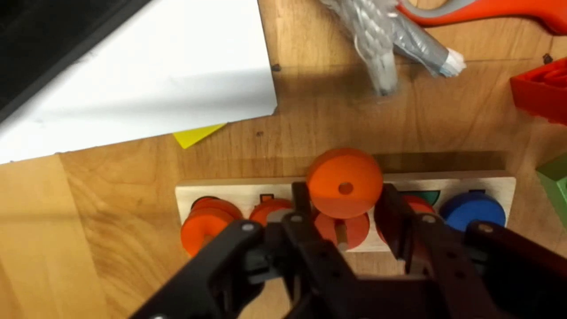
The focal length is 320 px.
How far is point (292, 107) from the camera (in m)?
0.198
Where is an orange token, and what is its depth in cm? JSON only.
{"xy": [331, 226], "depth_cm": 17.6}
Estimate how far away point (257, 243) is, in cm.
11.4
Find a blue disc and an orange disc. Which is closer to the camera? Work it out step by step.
Blue disc: at (471, 206), depth ≈ 18.9 cm
Orange disc: at (345, 180), depth ≈ 15.4 cm
Depths: 15.4 < 18.9
Answer: orange disc
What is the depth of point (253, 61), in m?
0.167
